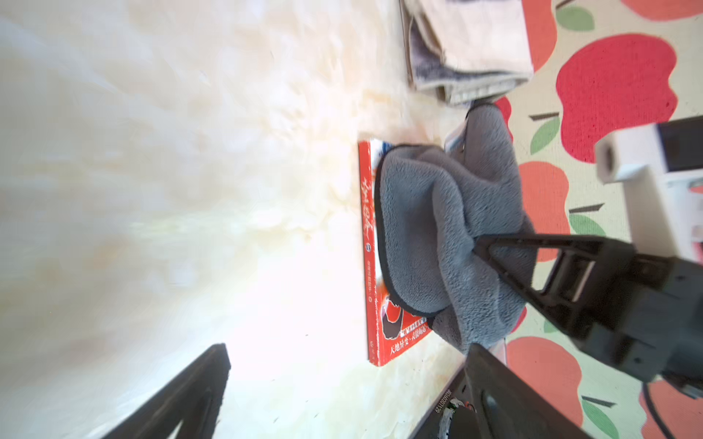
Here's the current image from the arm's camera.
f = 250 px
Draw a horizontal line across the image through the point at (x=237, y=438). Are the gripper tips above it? yes
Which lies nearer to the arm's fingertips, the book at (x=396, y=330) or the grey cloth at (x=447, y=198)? grey cloth
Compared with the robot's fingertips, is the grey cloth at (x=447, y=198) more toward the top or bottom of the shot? top
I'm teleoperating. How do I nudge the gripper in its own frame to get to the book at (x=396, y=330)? right: 2.0 inches; down: 4.8 inches; forward: 4.4 inches
